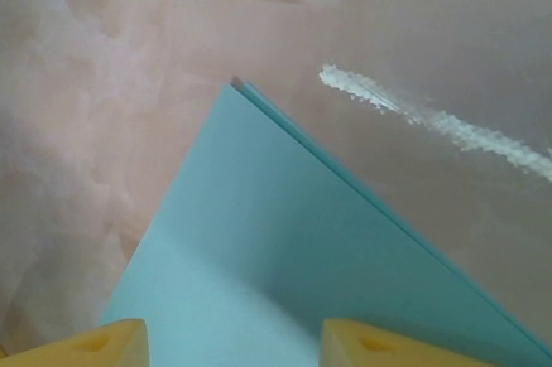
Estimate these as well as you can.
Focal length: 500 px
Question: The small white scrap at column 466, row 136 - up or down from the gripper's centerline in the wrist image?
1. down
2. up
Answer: 2. up

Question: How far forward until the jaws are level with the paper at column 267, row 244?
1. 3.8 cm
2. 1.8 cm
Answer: 2. 1.8 cm

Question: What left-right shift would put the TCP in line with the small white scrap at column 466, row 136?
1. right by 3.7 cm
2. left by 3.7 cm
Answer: 1. right by 3.7 cm

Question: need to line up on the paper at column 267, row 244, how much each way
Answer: Right by 0.7 cm / up by 1.0 cm

